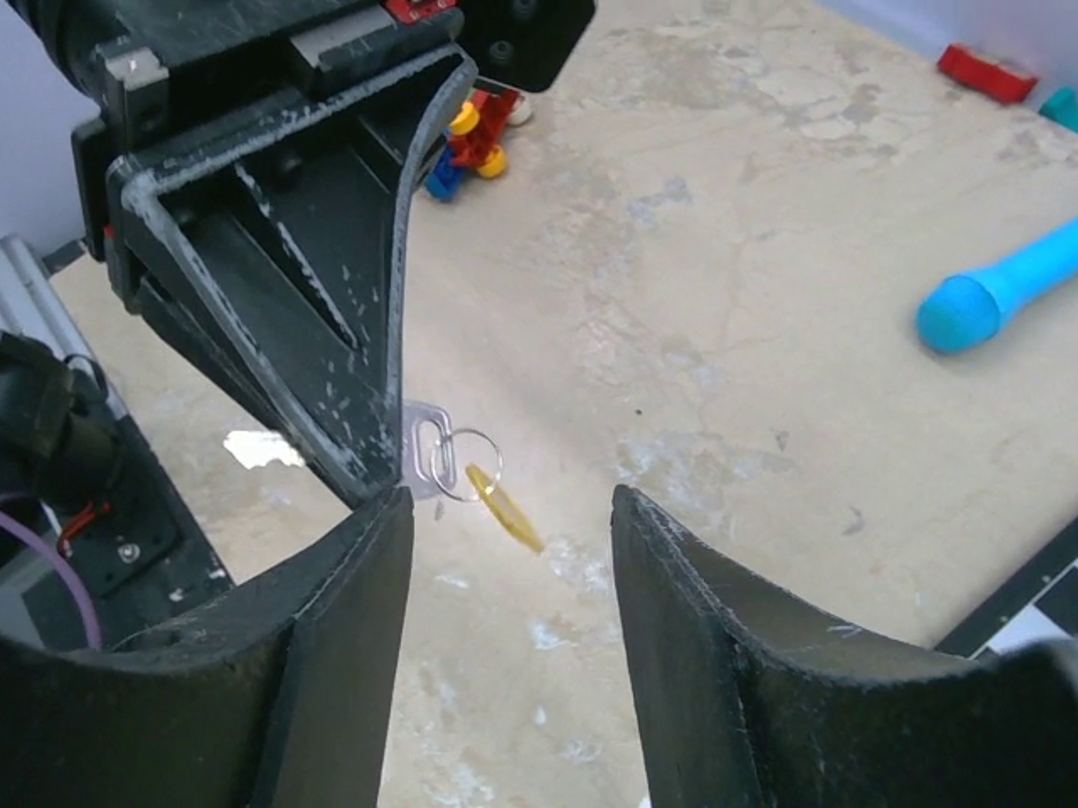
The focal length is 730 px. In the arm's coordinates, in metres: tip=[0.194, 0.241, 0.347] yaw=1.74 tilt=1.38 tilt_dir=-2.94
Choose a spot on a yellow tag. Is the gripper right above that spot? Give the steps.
Yellow tag: pixel (512, 520)
Going straight down, the gripper lands at: (599, 756)
Error right in the picture ≈ -0.049 m
Error up in the picture ≈ 0.146 m
Picture right, in the arm's axes = (cos(yaw), sin(yaw)) = (cos(1.74), sin(1.74)) = (-0.168, 0.986)
Picture up, in the arm's axes = (-sin(yaw), cos(yaw)) = (-0.986, -0.168)
Move = error right · picture right + error up · picture up = -0.049 · (-0.168, 0.986) + 0.146 · (-0.986, -0.168) = (-0.136, -0.073) m
Goal = tip + move = (0.194, 0.241) + (-0.136, -0.073) = (0.058, 0.168) m
Length of the move = √((-0.136)² + (-0.073)²) = 0.154 m
Lined up (within 0.02 m)? 0.154 ≥ 0.02, so no
